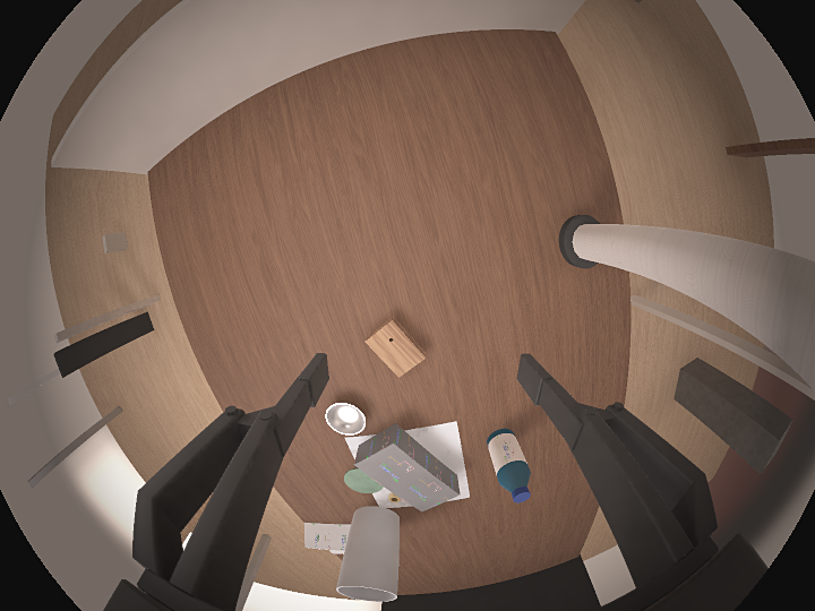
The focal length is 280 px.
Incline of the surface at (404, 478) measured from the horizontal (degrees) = 0
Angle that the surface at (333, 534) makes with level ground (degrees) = 58
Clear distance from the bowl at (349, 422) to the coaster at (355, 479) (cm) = 11.8
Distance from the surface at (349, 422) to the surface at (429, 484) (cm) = 20.2
